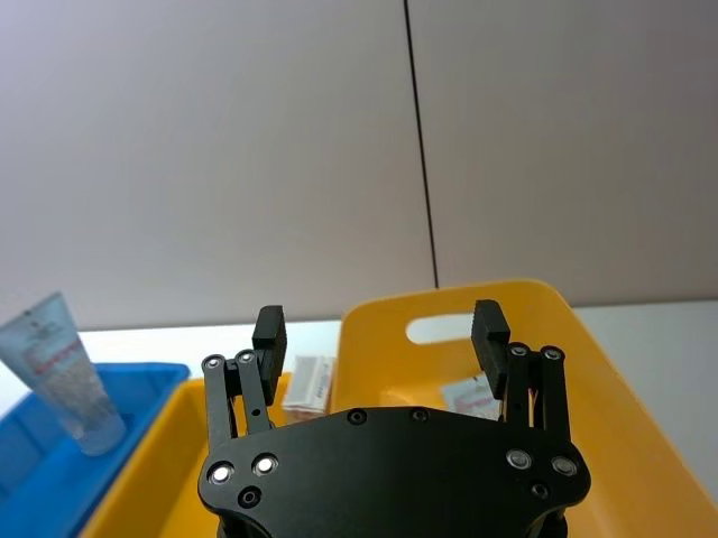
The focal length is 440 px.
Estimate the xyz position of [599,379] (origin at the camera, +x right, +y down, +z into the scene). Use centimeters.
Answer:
(17.0, 8.0, 31.2)

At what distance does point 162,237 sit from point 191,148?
138mm

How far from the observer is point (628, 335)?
1.542 feet

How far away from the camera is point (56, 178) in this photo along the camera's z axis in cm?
55.6

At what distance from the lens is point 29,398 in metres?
0.465

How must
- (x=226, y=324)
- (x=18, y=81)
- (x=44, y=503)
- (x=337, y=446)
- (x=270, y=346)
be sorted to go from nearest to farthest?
(x=337, y=446) → (x=270, y=346) → (x=44, y=503) → (x=18, y=81) → (x=226, y=324)

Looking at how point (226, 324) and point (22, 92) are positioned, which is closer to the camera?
point (22, 92)

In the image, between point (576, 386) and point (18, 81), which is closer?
point (576, 386)

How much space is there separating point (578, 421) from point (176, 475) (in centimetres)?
35.7

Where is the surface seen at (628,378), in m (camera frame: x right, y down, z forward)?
(0.259, 0.107, 0.422)

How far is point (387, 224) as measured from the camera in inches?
20.21

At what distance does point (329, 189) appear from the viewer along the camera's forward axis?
0.505 metres

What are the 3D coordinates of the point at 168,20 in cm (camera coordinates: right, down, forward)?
(-19.7, -25.3, 44.6)

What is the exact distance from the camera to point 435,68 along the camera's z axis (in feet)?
1.384

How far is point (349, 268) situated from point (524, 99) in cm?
27.3

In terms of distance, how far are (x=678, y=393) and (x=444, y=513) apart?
0.413 meters

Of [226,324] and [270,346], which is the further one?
[226,324]

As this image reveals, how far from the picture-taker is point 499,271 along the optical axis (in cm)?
51.7

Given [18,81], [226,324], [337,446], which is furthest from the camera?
[226,324]

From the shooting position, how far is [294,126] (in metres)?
0.476

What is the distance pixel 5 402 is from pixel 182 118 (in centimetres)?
45.1

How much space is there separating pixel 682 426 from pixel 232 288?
0.518 meters

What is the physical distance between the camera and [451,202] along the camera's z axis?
0.484 m
